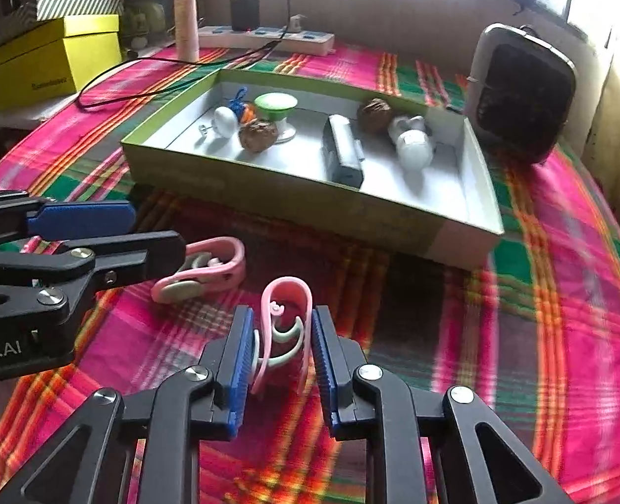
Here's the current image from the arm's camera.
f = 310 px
Question: Camera-to-pink clips near (283, 327) range?
Answer: About 12.0 cm

Question: Please tell me the depth of the point at (203, 23) as seen from the camera.
Answer: About 53.3 cm

Question: Distance of the point at (226, 165) from camera < 9.4 cm?
Answer: No

Question: Compared with the point at (234, 43), is the point at (30, 149) farther from the camera?
Answer: No

Question: How far does the point at (159, 211) lie from the point of view of this shot?
Answer: About 17.7 cm

Question: Please give distance of the point at (225, 436) from the pink clips near (283, 327).
Answer: About 5.7 cm

Question: By how much does the camera's distance to the point at (442, 237) exceed its distance to the point at (225, 436)?
Answer: About 8.6 cm

